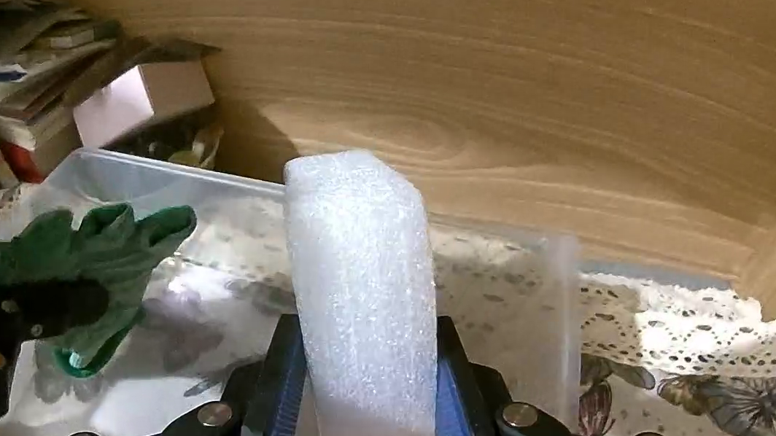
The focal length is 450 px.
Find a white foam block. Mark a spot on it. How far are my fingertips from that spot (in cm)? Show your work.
Where the fingertips would meet: pixel (369, 345), depth ≈ 12.9 cm
White foam block: pixel (358, 236), depth ≈ 9.3 cm
Ahead = object depth − fingertip depth = 9.3 − 12.9 = -3.6 cm
Right of the fingertips ≈ -0.3 cm
Down from the fingertips ≈ -3.3 cm
Straight-line distance = √(ahead² + right² + down²) = √((-3.6)² + (-0.3)² + (-3.3)²) = 4.9 cm
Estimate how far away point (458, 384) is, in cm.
8.9
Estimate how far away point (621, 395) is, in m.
0.187
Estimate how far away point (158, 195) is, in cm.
22.0
